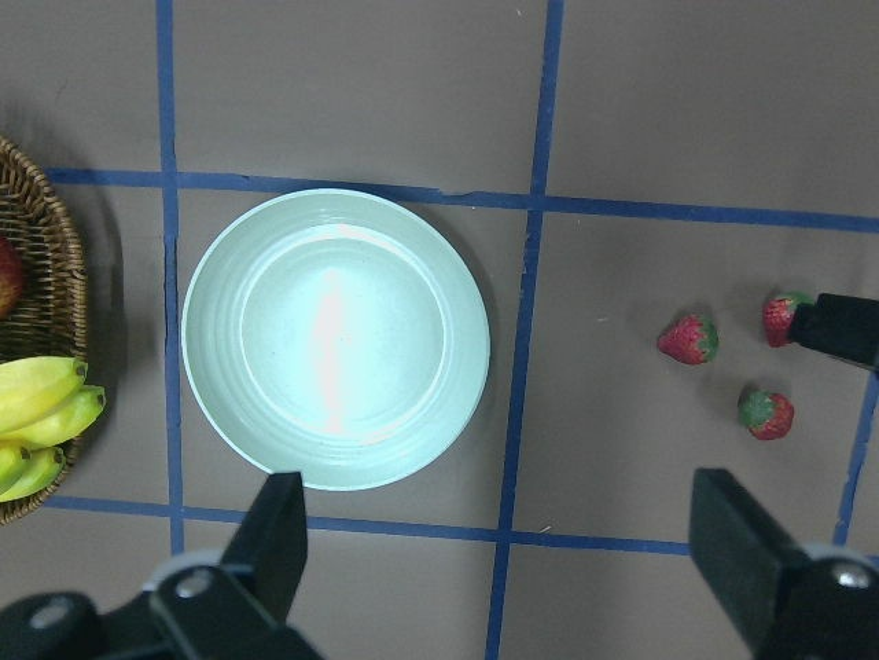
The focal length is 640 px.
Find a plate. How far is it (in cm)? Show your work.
Position in the image: (335, 337)
Edge pixels: (180, 339), (489, 339)
Size in the image = 489 - 180 = 309 px
Real size ≈ 19.9 cm
Depth = focal length * real size / size in the image = 640 * 19.9 / 309 = 41.2 cm
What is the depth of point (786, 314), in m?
0.40
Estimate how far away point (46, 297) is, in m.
0.43
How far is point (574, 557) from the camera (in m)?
0.47
